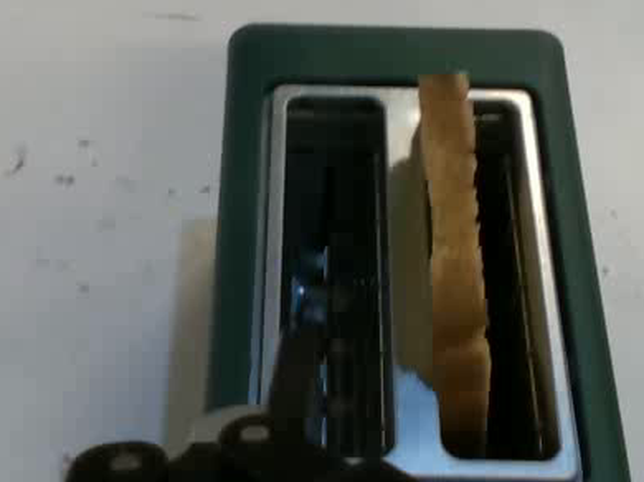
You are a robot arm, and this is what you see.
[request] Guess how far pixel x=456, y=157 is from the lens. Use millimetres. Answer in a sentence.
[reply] From the lens, pixel x=456, y=157 is about 272 millimetres away.
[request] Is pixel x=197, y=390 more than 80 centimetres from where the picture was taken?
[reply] nope
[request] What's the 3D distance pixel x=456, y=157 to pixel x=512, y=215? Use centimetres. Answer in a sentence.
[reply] The distance separating pixel x=456, y=157 and pixel x=512, y=215 is roughly 7.5 centimetres.
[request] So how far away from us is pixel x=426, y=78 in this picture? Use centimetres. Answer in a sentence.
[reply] In this image, the depth of pixel x=426, y=78 is roughly 29.7 centimetres.
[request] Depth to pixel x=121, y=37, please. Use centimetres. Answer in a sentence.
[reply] In camera coordinates, pixel x=121, y=37 has a depth of 55.1 centimetres.
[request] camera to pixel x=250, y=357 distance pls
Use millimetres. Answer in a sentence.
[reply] Pixel x=250, y=357 lies at roughly 302 millimetres from the camera.
